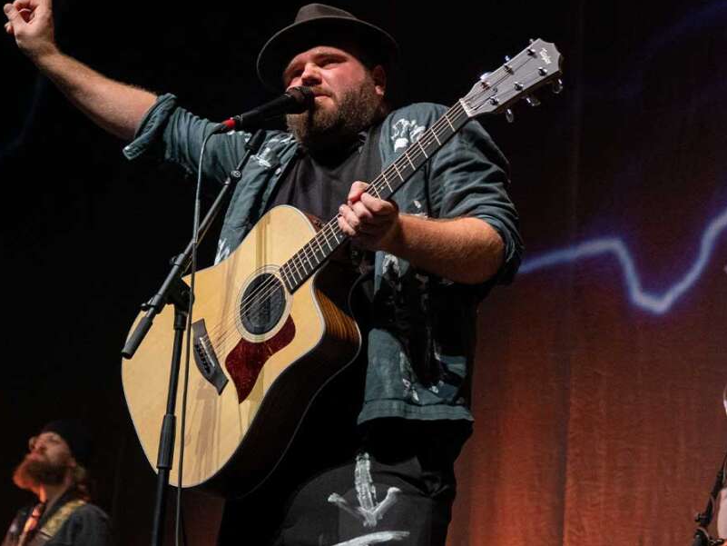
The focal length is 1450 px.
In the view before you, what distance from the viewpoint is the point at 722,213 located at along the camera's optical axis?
498 centimetres

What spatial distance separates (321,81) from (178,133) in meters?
0.46

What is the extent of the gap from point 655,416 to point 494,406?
68cm

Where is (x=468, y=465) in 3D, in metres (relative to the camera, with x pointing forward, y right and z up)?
(5.40, 0.39, -0.71)

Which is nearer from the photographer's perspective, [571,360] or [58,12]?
[571,360]

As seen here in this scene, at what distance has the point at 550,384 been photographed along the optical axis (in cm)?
527

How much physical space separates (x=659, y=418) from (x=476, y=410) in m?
0.74

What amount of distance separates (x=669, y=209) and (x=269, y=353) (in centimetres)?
283

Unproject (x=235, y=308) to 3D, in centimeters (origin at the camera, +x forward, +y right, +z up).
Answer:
(282, -25, -7)

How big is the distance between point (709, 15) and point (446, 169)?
9.32 ft

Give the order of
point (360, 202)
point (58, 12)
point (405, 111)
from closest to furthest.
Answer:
point (360, 202) → point (405, 111) → point (58, 12)

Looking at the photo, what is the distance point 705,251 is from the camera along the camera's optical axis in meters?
5.00

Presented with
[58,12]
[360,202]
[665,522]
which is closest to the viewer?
[360,202]

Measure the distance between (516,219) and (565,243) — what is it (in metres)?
2.79

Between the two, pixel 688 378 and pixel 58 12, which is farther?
pixel 58 12

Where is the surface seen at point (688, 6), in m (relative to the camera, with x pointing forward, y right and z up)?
(5.25, 1.18, 0.97)

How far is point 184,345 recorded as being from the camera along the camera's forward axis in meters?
2.90

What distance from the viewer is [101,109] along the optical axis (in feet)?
10.9

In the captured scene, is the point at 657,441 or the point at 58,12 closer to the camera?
the point at 657,441

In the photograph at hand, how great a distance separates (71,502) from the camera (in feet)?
18.3

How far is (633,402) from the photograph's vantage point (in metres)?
5.02

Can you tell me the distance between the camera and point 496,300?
552 centimetres

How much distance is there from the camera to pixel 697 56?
518 cm
